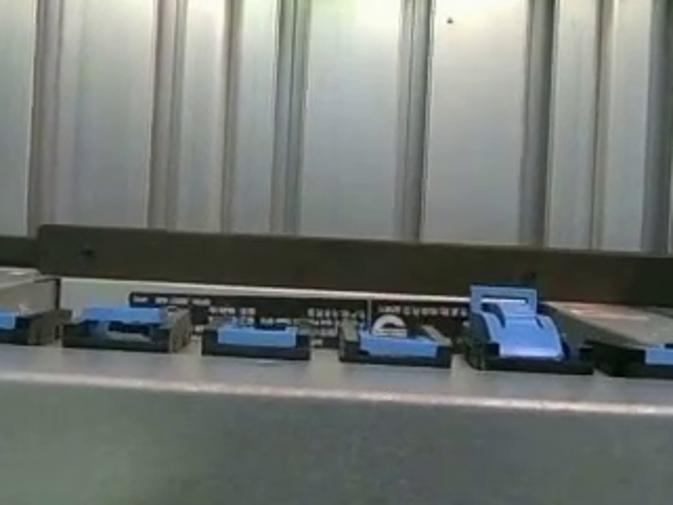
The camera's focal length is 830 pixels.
the spot at pixel (409, 214) camera distance: 26.5 cm
the spot at pixel (223, 233) distance from viewpoint: 25.0 cm
farther of the spot at pixel (403, 346) and the spot at pixel (609, 246): The spot at pixel (609, 246)
depth order the spot at pixel (613, 342) vs the spot at pixel (355, 313) - farther: The spot at pixel (355, 313)
the spot at pixel (342, 286) depth (from camera): 24.9 cm
